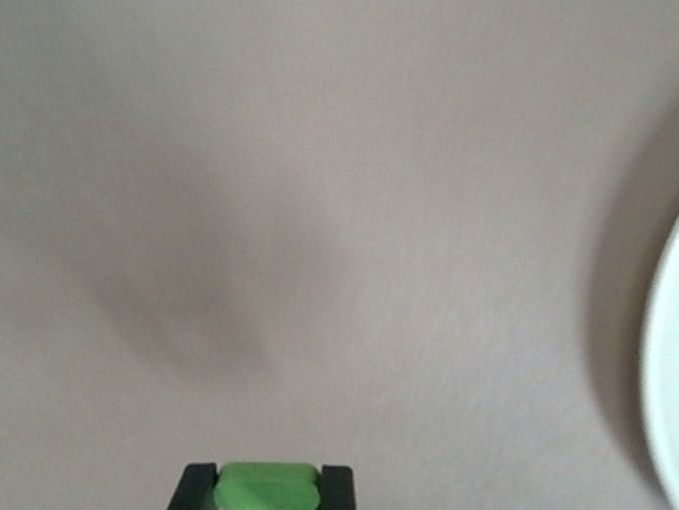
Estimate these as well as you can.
Guess how far the point at [493, 217] is from the lens. Report lengths in metres. Use a full sentence.
Relative to the camera, the point at [493, 217] sits at a depth of 0.217 m.
Guess how far the point at [489, 131] is from the lens. Report lengths in metres. Use a full sentence.
Relative to the camera, the point at [489, 131] sits at a depth of 0.213 m.
Guess how far the point at [456, 166] is from the lens. Report lengths in metres. Use a full sentence.
Relative to the camera, the point at [456, 166] sits at a depth of 0.214 m.
Guess how far the point at [290, 296] is from the lens. Report lengths in metres. Use a full sentence.
Relative to the camera, the point at [290, 296] sits at a depth of 0.217 m.
Guess how far the point at [86, 82] is from the lens. Report lengths in metres. Use a full sentence.
Relative to the camera, the point at [86, 82] sits at a depth of 0.203 m.
Guess how far the point at [208, 378] is from the lens. Report lengths in metres. Use a full sentence.
Relative to the camera, the point at [208, 378] sits at a depth of 0.220 m.
Depth to the point at [13, 194], please. Report lengths in metres. Use a full sentence.
The point at [13, 194] has a depth from the camera of 0.206 m.
